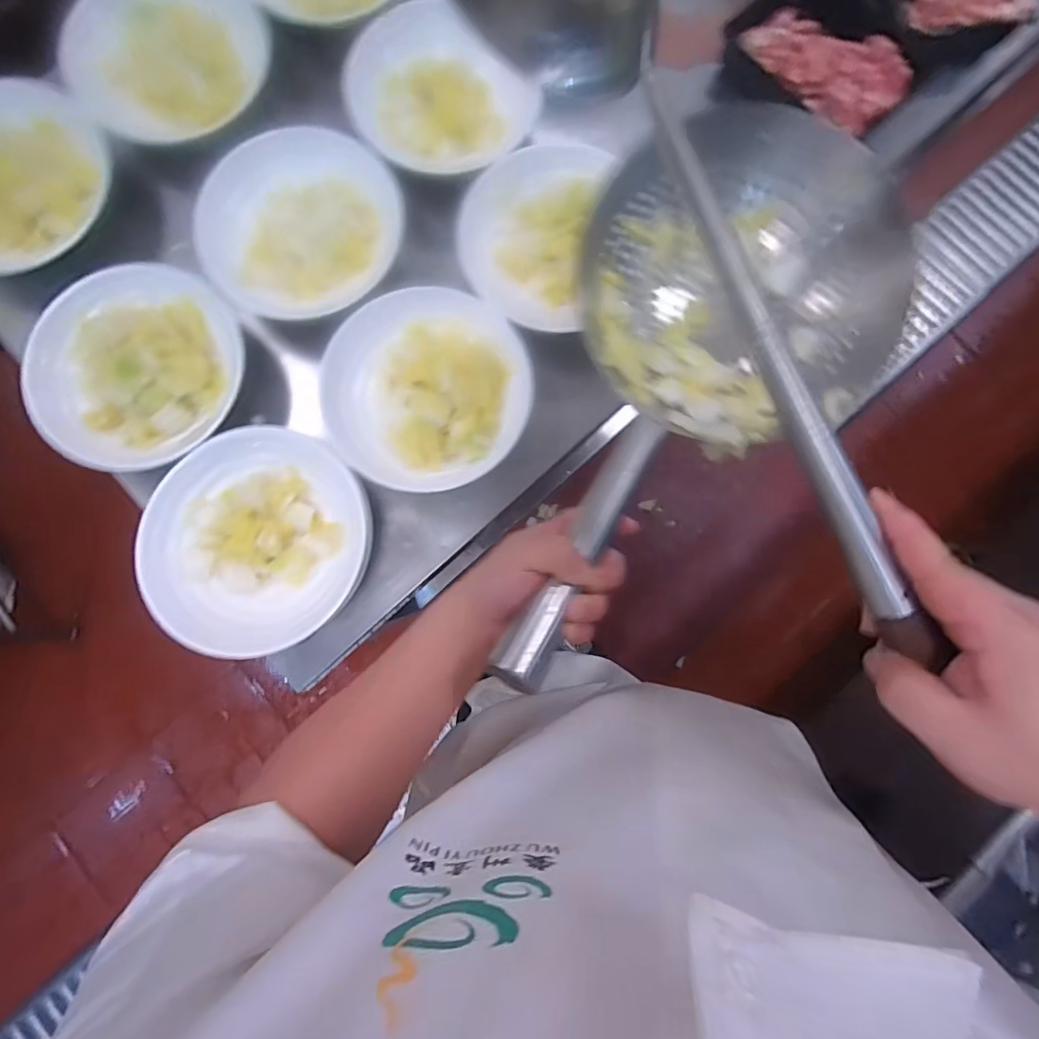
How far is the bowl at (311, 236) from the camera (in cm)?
56.6
